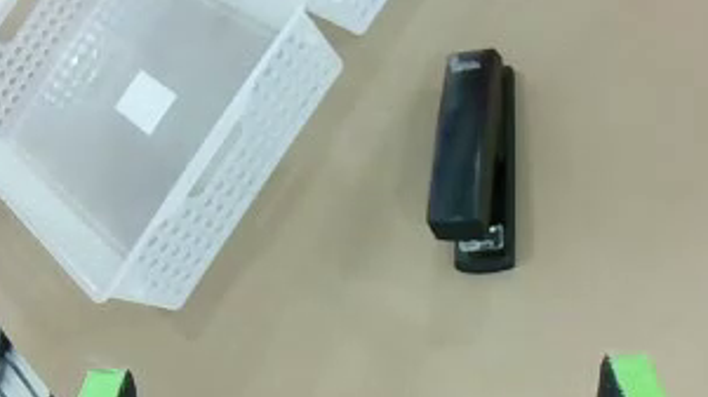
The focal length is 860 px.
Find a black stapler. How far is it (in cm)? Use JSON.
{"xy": [473, 189], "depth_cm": 41.2}
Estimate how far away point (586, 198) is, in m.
0.440
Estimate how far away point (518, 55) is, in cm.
49.2
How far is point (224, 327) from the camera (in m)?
0.513
